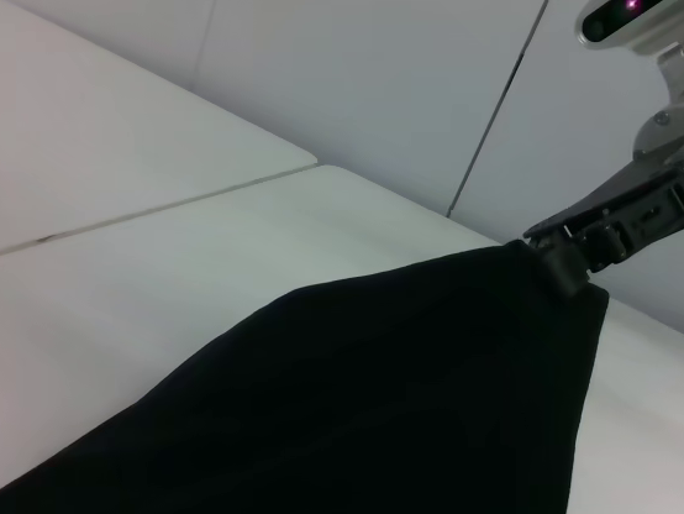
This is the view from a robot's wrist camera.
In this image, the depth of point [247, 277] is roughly 56.0 cm.
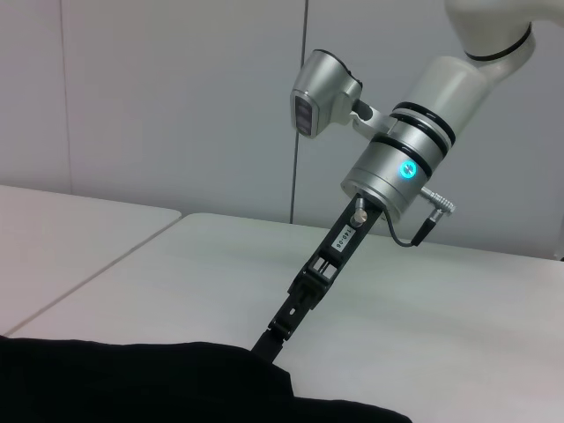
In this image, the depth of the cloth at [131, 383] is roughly 40.0 cm.
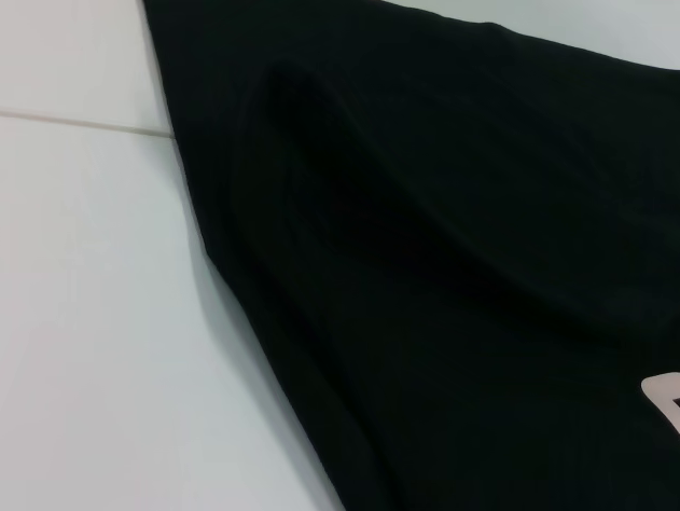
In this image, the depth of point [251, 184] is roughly 27.5 cm.
